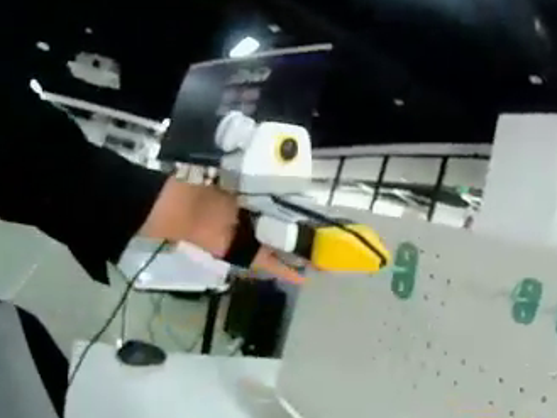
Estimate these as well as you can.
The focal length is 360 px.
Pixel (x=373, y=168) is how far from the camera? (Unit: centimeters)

approximately 501.9 cm

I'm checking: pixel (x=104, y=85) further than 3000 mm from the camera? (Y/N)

Y

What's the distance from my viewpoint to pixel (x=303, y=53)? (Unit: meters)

approximately 0.848 m

